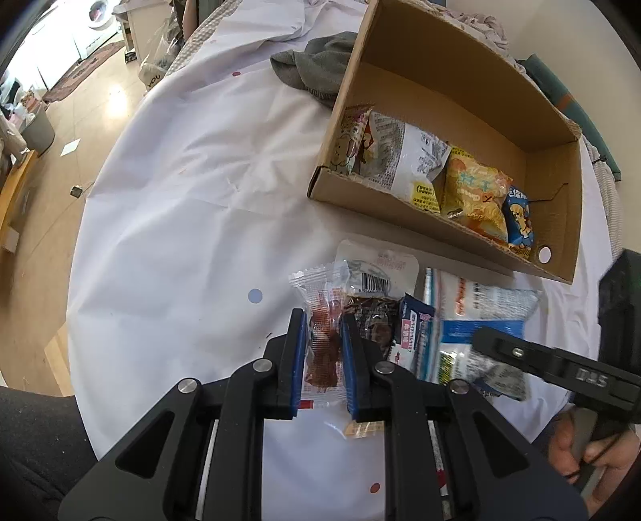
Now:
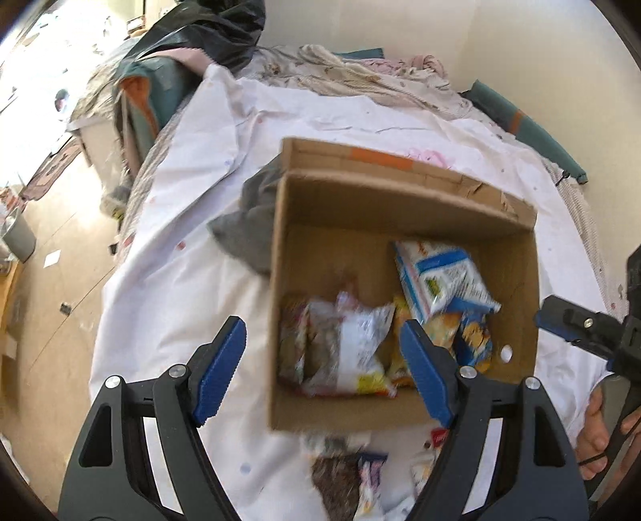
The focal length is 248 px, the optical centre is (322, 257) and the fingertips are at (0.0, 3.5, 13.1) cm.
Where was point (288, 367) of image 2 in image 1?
[337, 164]
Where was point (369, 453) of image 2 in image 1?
[415, 304]
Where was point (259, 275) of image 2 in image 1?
[318, 101]
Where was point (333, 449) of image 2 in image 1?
[372, 288]
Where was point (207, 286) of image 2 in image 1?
[259, 100]
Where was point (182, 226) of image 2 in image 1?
[238, 63]
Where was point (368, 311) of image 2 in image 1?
[429, 132]
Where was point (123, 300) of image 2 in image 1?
[161, 104]
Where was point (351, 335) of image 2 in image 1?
[413, 140]
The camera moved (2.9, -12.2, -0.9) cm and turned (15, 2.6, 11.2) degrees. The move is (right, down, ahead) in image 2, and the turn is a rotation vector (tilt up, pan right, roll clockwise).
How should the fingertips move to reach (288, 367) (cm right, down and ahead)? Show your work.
Same point in image 1: (337, 164)
Lens distortion: too large to triangulate
Depth ≈ 20.9 cm
Right of the camera ≈ -3.1 cm
Down from the camera ≈ 10.1 cm
From the fingertips = (right, down, depth) − fingertips = (-3.1, 10.1, 20.9) − (0.0, 3.5, 13.1) = (-3.1, 6.6, 7.8) cm
Is that point where the fingertips would close? no
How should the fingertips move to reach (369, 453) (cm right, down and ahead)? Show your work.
Same point in image 1: (415, 304)
Lens distortion: too large to triangulate
Depth ≈ 17.7 cm
Right of the camera ≈ 4.5 cm
Down from the camera ≈ 18.6 cm
From the fingertips = (right, down, depth) − fingertips = (4.5, 18.6, 17.7) − (0.0, 3.5, 13.1) = (4.5, 15.1, 4.6) cm
Is that point where the fingertips would close? no
